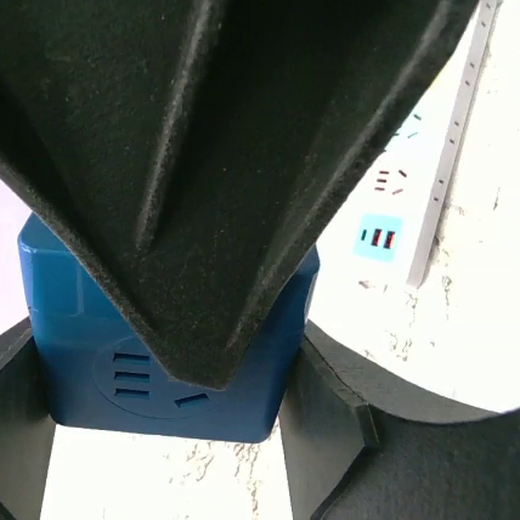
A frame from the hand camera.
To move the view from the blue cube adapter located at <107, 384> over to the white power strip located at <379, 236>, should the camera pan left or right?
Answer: Right.
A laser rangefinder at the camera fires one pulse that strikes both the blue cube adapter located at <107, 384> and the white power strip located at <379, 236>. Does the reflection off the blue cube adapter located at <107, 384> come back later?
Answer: No.
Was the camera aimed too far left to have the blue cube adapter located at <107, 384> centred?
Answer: No.
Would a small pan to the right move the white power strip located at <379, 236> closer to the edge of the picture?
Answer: No.
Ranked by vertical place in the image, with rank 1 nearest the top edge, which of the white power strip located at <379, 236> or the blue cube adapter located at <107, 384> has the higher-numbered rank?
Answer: The blue cube adapter.
